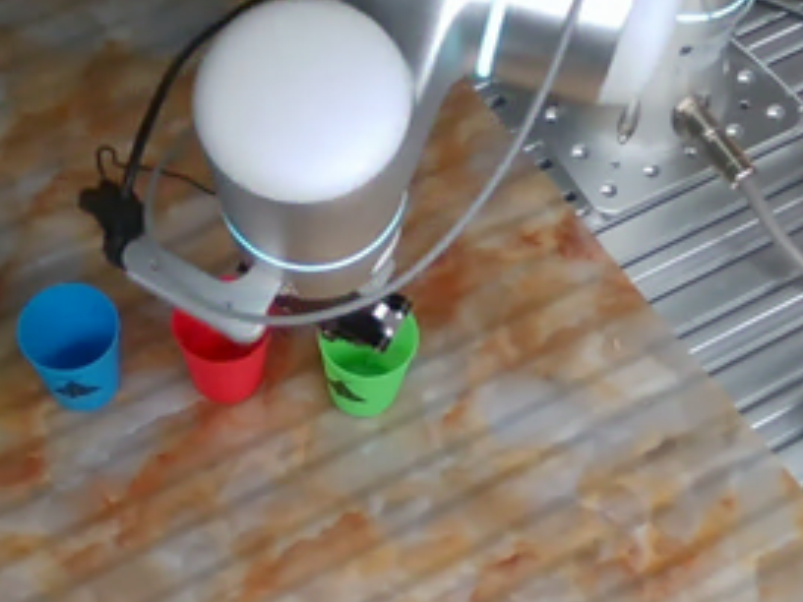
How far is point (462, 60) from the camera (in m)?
0.623
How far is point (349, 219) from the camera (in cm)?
62.2
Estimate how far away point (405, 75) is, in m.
0.559
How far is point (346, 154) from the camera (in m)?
0.553
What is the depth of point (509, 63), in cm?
65.2
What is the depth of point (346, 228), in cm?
63.4
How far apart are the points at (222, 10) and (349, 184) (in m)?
0.089
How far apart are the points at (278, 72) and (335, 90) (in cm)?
2.4
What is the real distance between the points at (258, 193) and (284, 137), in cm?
4.2
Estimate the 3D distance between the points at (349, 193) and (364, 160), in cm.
2.8
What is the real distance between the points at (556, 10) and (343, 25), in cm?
12.2
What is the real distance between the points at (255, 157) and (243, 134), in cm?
1.1
